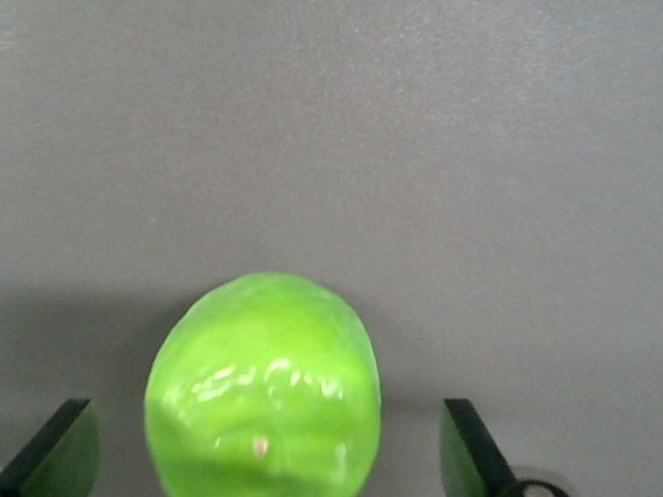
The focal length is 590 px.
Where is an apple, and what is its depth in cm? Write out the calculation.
Pixel: (265, 405)
Endpoints: (144, 407), (381, 407)
Apparent span = 381 - 144 = 237 px
Physical span ~ 6.5 cm
Depth = focal length * physical span / apparent span = 590 * 6.5 / 237 = 16.2 cm
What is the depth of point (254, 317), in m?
0.159
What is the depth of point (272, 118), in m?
0.218
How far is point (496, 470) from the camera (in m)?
0.115
